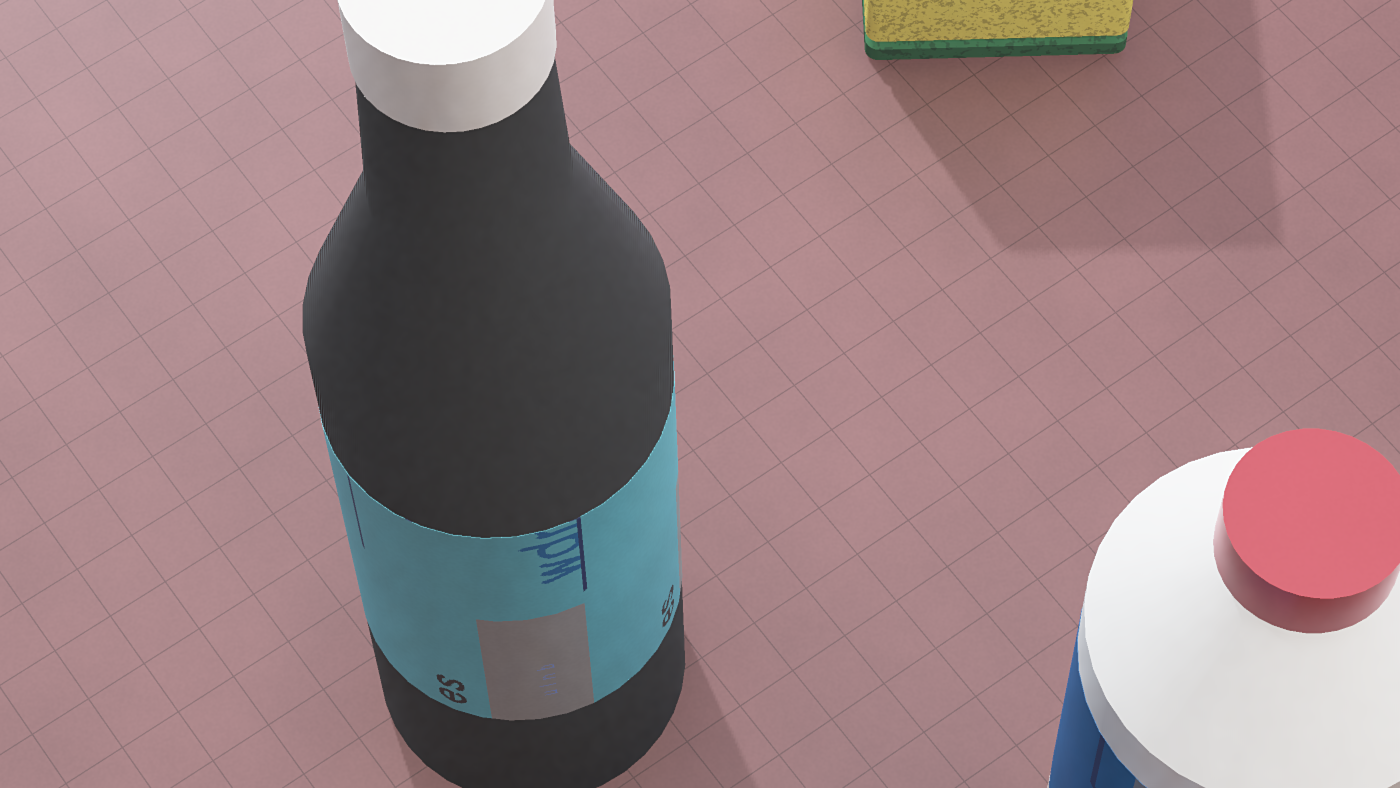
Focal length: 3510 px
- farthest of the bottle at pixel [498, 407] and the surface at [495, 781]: the surface at [495, 781]
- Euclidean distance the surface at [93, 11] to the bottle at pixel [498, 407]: 257mm
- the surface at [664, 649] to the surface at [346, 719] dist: 72mm
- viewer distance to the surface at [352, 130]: 751mm
